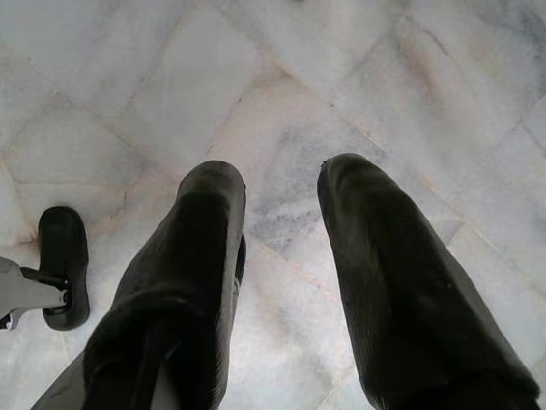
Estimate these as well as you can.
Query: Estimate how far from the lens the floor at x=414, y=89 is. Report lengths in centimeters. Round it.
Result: 68 centimeters
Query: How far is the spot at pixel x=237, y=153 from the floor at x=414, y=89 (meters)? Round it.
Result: 0.32 meters
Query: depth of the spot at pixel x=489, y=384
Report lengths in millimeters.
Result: 69 millimeters
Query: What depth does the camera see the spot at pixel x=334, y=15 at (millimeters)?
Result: 669 millimeters
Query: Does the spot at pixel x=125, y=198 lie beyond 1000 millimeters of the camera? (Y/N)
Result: N
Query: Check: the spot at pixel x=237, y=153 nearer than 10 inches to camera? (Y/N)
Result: N
